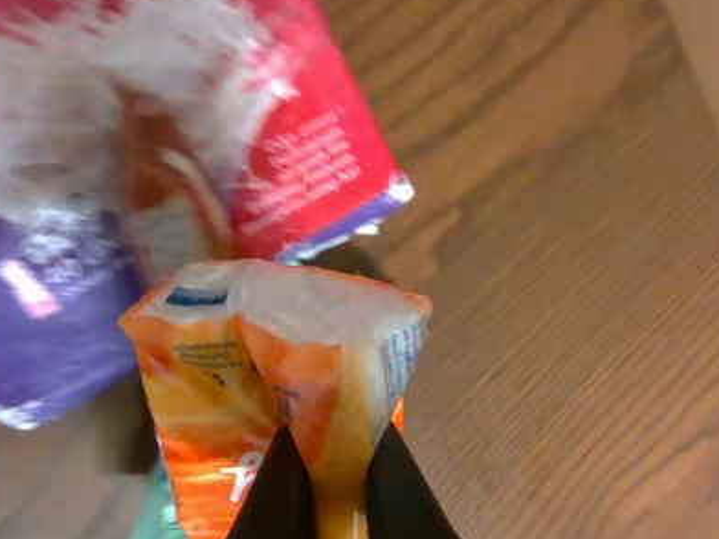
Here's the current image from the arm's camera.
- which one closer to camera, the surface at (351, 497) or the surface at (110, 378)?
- The surface at (351, 497).
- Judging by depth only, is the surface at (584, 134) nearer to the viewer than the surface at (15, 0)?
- No.
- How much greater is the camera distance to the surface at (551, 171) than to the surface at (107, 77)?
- 0.135 meters.
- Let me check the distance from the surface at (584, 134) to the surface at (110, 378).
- 0.234 meters.
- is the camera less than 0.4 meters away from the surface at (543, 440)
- Yes.
